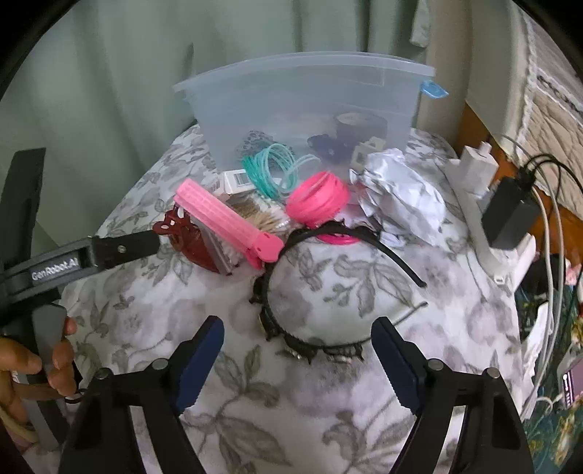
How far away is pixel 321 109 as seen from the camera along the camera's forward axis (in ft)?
0.621

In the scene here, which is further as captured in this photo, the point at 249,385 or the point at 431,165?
the point at 431,165

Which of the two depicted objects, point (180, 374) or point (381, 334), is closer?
point (180, 374)

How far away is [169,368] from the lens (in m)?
0.067

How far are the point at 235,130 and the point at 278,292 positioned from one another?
202mm

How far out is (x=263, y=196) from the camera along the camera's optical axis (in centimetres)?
23.3

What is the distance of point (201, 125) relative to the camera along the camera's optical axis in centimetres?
24.3

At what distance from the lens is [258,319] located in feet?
0.584

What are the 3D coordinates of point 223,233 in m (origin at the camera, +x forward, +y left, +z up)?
(0.184, 0.061, 0.020)

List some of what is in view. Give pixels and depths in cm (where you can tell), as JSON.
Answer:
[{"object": "clear container", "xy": [302, 109]}, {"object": "black headband", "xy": [262, 299], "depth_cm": 18.3}]

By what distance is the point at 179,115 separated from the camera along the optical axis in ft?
1.452

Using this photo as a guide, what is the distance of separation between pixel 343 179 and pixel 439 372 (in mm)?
245

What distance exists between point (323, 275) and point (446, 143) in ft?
1.322

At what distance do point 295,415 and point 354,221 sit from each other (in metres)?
0.178

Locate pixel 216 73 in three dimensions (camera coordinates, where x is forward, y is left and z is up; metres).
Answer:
(0.164, 0.082, 0.192)

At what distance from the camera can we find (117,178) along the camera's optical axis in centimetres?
38.3

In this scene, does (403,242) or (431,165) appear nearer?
(403,242)

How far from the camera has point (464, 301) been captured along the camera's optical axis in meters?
0.160
